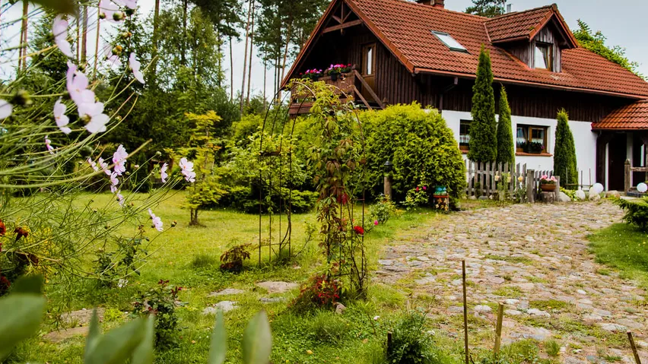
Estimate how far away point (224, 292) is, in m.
4.92
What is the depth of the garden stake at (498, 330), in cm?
279.1
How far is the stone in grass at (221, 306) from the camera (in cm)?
445.3
